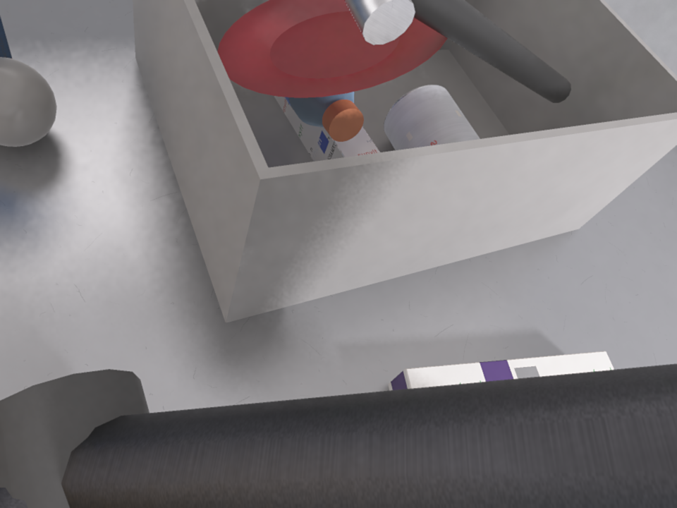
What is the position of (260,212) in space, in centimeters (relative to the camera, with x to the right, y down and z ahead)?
(-4.2, -2.2, 27.7)

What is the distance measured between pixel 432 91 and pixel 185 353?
32.7cm

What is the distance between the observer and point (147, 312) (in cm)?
37.5

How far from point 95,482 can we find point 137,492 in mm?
24

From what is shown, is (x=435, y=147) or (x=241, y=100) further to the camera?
(x=241, y=100)

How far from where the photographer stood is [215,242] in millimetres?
364

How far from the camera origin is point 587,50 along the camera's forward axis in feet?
1.656

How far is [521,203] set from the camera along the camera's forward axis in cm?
42.5

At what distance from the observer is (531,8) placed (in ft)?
1.810

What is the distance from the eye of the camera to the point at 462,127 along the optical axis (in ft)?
1.552

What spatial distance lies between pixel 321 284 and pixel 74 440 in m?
0.205

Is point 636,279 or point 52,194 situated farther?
point 636,279

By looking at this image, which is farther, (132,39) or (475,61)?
(475,61)

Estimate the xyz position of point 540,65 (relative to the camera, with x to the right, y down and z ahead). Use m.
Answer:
(0.173, -0.161, 0.436)

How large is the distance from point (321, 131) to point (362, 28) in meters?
0.232

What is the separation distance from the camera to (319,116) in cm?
40.0

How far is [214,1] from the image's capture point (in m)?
0.485
